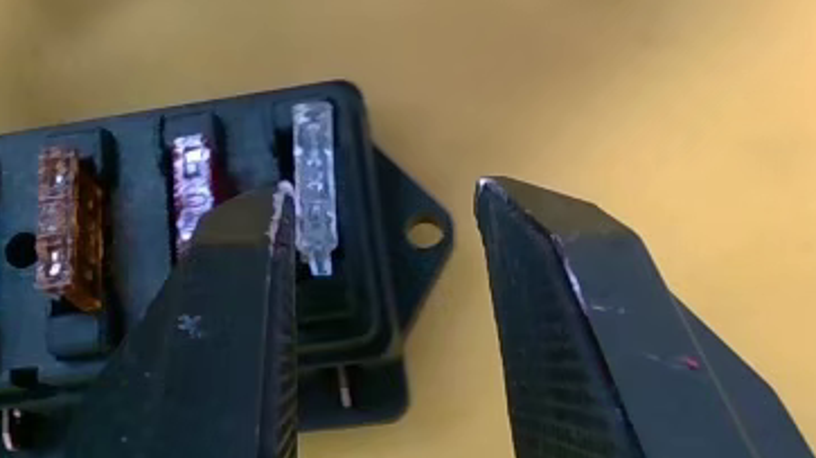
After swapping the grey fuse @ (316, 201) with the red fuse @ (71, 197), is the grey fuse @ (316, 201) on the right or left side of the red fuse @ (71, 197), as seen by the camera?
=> left
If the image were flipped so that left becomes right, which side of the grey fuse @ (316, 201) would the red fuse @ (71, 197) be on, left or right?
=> right
